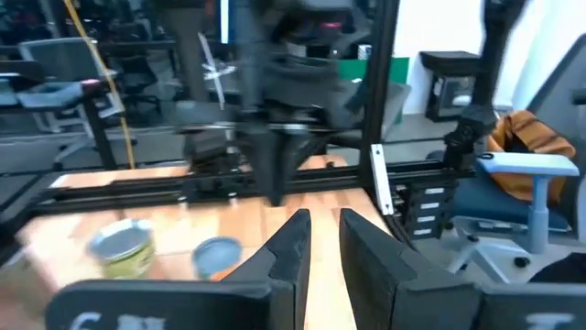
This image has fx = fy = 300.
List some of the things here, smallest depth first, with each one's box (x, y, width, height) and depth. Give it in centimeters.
green tin can: [89, 219, 66, 61]; 34.0 cm
gray office chair: [329, 81, 82, 67]; 108.8 cm
brown leather bag: [487, 111, 89, 93]; 111.8 cm
blue office chair: [449, 35, 137, 248]; 114.9 cm
gray office chair: [18, 38, 107, 128]; 212.3 cm

